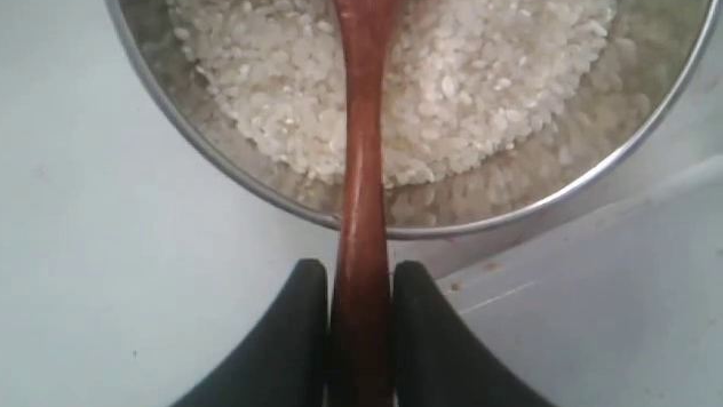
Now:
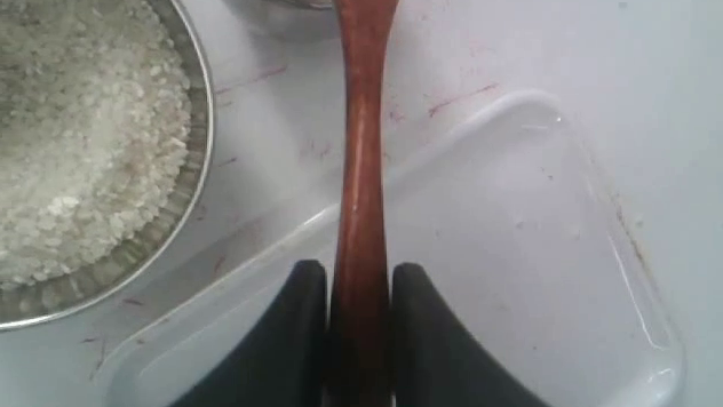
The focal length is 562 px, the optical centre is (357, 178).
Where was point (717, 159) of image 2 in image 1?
out of view
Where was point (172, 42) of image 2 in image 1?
out of view
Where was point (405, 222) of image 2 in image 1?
out of view
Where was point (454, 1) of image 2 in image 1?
out of view
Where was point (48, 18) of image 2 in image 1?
out of view
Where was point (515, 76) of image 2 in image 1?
out of view
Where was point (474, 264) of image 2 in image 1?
out of view
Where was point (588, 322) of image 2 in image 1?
out of view
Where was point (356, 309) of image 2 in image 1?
moved
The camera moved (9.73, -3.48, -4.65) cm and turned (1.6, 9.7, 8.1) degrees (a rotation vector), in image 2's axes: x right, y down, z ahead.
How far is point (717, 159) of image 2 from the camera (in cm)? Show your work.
In image 1: out of view, so can't triangulate
Estimated depth ≈ 32.6 cm
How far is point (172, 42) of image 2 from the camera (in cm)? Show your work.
In image 1: out of view, so can't triangulate
Estimated depth ≈ 20.2 cm
